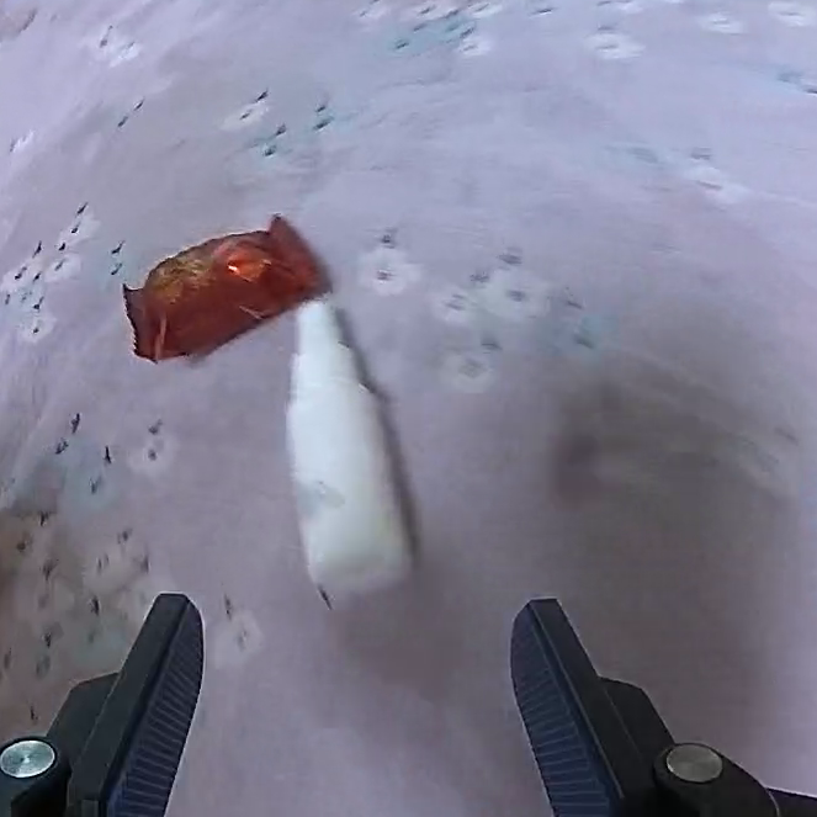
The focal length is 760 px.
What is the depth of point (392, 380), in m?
0.263
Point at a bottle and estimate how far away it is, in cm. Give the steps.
Position in the image: (340, 451)
Edges: (290, 456), (387, 438)
Apparent size = √((387 − 290)² + (456 − 438)²) = 99 px
Actual size ≈ 3.0 cm
Distance from the camera = focal length × actual size / apparent size = 760 × 3.0 / 99 = 23.0 cm
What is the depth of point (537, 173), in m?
0.287
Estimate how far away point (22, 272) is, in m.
0.363
